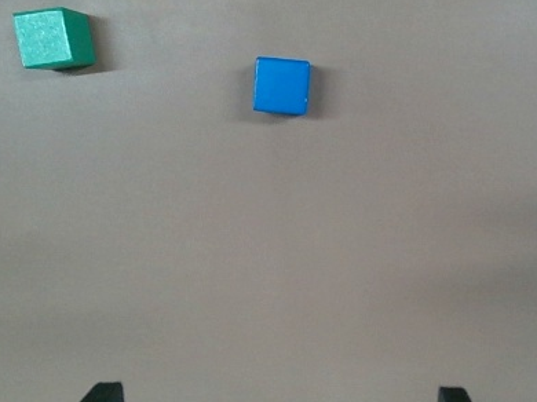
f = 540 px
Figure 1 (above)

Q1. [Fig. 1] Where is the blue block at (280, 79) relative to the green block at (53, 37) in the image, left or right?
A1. Right.

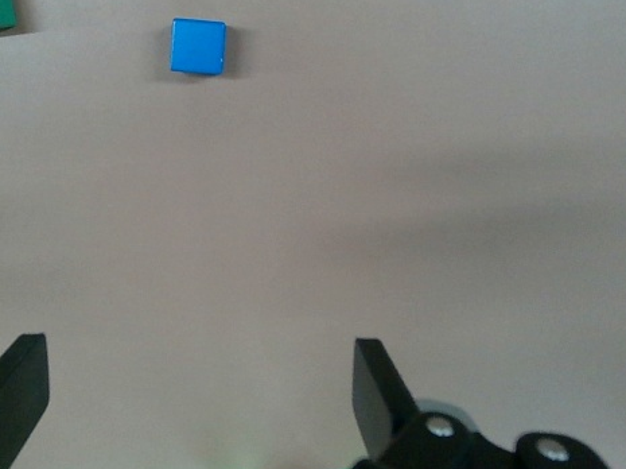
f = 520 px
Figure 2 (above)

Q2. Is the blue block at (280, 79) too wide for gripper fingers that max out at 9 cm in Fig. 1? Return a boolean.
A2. False

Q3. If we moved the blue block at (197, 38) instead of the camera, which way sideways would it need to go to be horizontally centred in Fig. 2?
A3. Right.

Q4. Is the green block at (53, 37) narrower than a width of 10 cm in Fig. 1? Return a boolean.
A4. True

